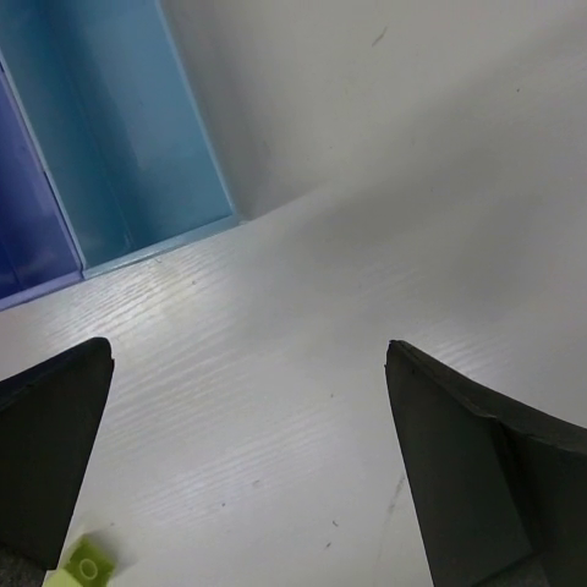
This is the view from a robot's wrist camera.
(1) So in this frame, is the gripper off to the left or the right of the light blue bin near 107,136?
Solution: Right
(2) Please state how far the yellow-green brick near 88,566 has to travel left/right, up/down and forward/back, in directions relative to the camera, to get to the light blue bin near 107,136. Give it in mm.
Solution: 21 millimeters right; 264 millimeters up; 27 millimeters back
